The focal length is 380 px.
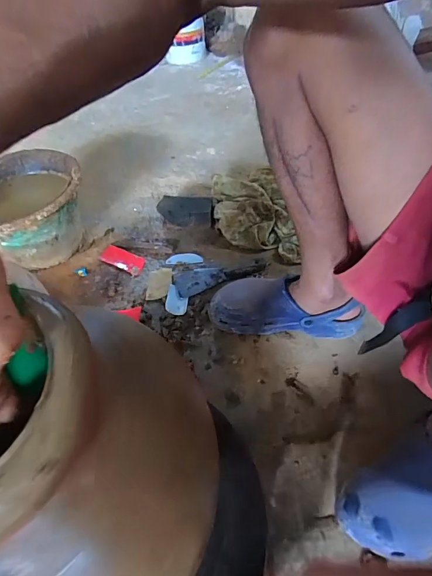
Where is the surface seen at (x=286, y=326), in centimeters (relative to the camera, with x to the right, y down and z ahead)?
(12.1, 6.6, 64.5)

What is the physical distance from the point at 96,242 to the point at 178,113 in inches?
23.02

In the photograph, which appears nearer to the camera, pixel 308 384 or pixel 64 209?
pixel 308 384

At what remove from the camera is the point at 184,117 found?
117.8 cm

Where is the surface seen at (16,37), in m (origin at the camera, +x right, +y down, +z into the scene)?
(-0.080, -0.100, 0.151)

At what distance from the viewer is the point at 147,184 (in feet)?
3.247

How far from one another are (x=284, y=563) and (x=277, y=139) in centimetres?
50.7

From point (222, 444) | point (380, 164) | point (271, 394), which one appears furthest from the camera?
point (271, 394)

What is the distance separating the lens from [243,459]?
20.78 inches

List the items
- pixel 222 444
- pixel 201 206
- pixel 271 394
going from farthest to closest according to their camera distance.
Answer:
pixel 201 206
pixel 271 394
pixel 222 444

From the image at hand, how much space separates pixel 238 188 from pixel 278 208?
0.100 metres

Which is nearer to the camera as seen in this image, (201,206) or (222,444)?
(222,444)

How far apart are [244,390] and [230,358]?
0.061m

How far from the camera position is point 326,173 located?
45.5cm

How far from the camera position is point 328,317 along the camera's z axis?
61.2 cm

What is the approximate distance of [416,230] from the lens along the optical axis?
0.443 m

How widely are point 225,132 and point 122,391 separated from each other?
101.4 centimetres

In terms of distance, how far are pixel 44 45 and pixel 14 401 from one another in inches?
6.57

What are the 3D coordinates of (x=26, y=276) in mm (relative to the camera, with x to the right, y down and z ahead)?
(-324, -20, 644)

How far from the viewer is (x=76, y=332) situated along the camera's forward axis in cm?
20.2

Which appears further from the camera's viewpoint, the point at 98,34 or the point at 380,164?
the point at 380,164

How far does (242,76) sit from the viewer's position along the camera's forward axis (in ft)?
4.495

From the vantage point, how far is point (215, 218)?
850mm
